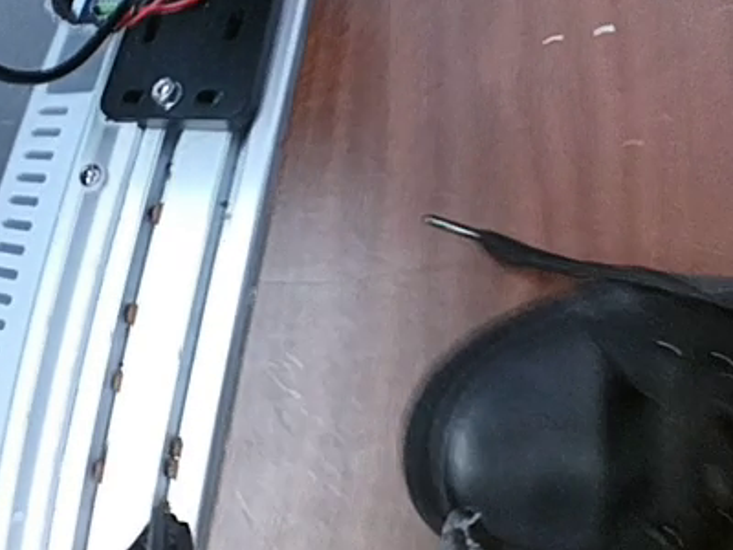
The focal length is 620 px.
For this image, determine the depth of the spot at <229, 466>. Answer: Around 20.4 centimetres
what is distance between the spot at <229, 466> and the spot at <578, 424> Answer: Around 11.7 centimetres
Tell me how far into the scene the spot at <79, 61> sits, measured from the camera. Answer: Around 24.4 centimetres
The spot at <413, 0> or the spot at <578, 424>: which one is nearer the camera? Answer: The spot at <578, 424>
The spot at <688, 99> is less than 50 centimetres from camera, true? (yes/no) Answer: Yes
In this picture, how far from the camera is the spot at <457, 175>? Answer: Around 21.9 centimetres
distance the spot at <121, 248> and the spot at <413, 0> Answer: Around 15.7 centimetres
